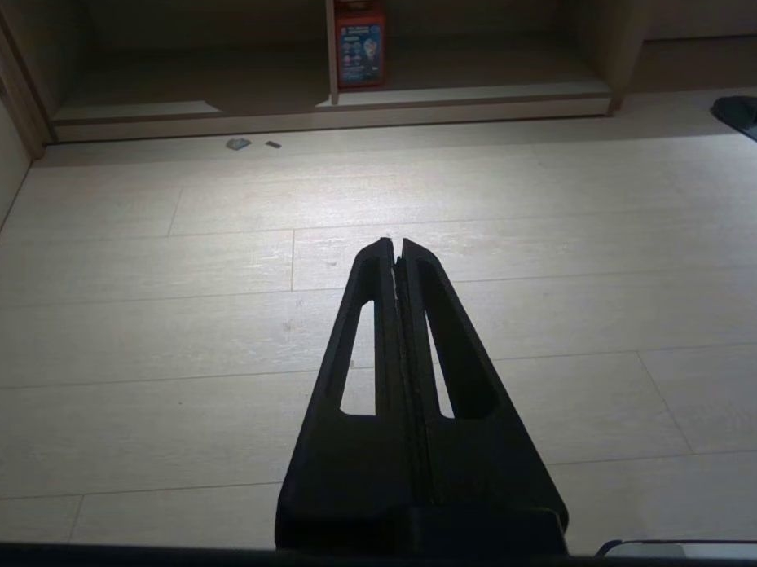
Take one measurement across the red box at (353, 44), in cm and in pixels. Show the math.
Actual size ≈ 13.1 cm
Edge pixels: (336, 45), (384, 43)
Size in pixels = √((384 − 336)² + (45 − 43)²) = 48 px
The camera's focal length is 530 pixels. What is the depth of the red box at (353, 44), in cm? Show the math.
Distance = focal length × actual size / size in pixels = 530 × 13.1 / 48 = 144.6 cm
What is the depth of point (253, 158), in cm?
141.8
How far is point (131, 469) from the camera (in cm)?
80.1
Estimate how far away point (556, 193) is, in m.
1.273
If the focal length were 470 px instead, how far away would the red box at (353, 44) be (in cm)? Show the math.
Distance = focal length × actual size / size in pixels = 470 × 13.1 / 48 = 128.3 cm
